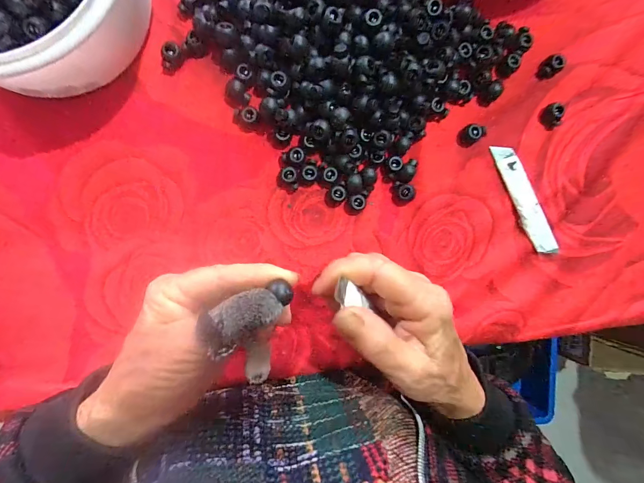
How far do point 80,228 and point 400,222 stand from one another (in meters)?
0.255

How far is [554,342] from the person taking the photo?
582 millimetres

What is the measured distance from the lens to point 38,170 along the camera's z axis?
0.248 m

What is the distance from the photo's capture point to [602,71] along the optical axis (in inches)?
11.09

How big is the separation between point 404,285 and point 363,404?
116mm

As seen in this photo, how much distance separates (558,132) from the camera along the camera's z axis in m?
0.284

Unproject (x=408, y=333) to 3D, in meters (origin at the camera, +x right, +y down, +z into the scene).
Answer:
(0.051, 0.055, 0.194)

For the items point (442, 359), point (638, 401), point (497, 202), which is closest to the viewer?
point (442, 359)

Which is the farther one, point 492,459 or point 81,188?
point 81,188

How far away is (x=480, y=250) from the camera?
281 mm

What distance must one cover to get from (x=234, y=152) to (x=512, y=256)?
25.3cm

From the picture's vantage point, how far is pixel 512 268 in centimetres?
28.5

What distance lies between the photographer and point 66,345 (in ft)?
0.837

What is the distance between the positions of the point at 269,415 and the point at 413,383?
11.4 cm

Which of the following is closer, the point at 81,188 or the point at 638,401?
the point at 81,188

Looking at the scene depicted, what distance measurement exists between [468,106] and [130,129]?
0.275 metres

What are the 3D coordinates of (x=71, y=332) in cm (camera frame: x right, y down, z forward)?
(-19.7, 7.1, 25.5)

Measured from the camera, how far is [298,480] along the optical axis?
0.188m

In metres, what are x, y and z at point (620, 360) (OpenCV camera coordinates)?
(0.737, 0.293, 0.802)

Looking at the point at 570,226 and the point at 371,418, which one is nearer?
the point at 371,418

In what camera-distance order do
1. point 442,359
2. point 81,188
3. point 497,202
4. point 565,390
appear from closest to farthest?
1. point 442,359
2. point 81,188
3. point 497,202
4. point 565,390

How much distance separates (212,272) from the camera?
0.191 metres

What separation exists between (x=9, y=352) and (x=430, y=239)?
0.345 meters
